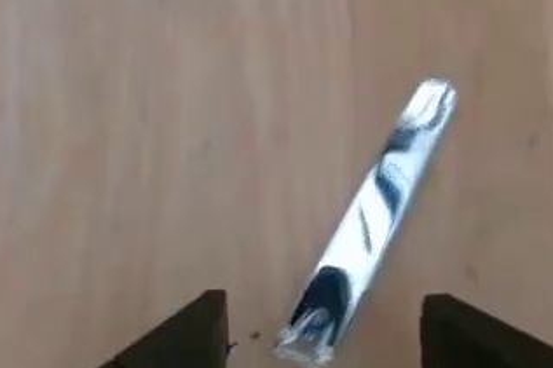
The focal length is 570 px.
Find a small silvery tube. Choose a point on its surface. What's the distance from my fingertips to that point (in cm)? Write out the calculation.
Where the fingertips would meet: pixel (320, 310), depth: about 10.9 cm
Small silvery tube: pixel (377, 213), depth: about 13.2 cm
Forward = object depth - fingertip depth = 13.2 - 10.9 = 2.3 cm
Right of the fingertips: about 1.5 cm
Down from the fingertips: about -1.9 cm
Total distance = sqrt(forward^2 + right^2 + down^2) = sqrt(2.3^2 + 1.5^2 + (-1.9)^2) = 3.3 cm
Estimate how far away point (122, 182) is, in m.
0.137
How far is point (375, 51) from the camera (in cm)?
14.2
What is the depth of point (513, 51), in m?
0.141
